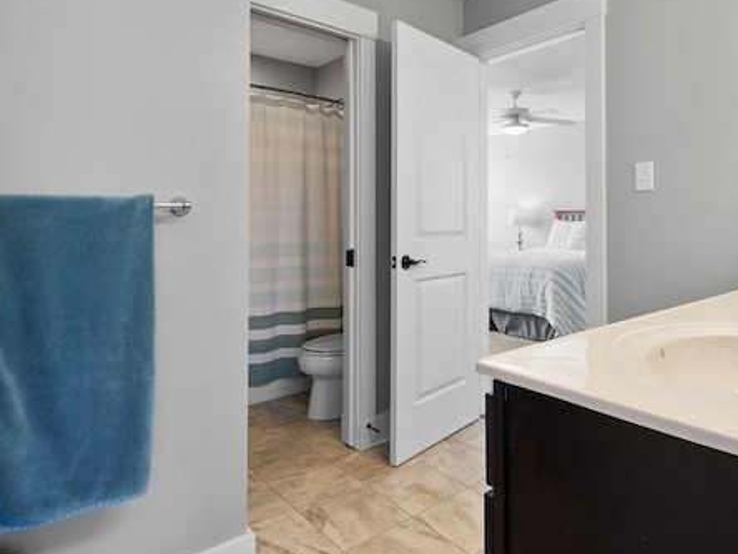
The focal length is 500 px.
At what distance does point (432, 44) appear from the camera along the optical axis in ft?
7.64

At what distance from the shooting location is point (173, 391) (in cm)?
142

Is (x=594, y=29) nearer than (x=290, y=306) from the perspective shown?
Yes

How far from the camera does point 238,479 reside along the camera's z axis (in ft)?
5.12

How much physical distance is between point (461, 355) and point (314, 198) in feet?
4.72

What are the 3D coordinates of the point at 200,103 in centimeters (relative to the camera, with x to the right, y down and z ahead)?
(-46, -48, 141)

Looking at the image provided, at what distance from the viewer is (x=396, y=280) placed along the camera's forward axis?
7.26ft

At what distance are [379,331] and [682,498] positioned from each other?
6.68 feet

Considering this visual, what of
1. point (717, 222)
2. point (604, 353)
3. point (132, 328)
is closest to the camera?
point (604, 353)

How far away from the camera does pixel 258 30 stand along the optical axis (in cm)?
317

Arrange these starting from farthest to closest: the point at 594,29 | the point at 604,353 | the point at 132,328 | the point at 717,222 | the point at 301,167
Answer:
the point at 301,167 → the point at 594,29 → the point at 717,222 → the point at 132,328 → the point at 604,353

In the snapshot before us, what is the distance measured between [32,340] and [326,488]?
4.34 ft

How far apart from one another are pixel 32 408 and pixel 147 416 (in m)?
0.23

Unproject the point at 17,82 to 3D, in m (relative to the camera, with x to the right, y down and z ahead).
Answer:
(-0.79, -0.44, 1.18)

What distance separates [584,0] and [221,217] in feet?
6.08

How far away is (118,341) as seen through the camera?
127 centimetres

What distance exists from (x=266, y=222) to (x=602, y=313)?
2.01 meters

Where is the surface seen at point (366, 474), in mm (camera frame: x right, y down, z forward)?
(-2, 847, 2222)

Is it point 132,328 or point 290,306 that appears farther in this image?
point 290,306

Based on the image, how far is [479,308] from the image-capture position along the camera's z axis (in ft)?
8.94

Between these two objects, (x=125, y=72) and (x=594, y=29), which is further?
(x=594, y=29)

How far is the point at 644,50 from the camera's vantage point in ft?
6.35

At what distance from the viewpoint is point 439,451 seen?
243 cm
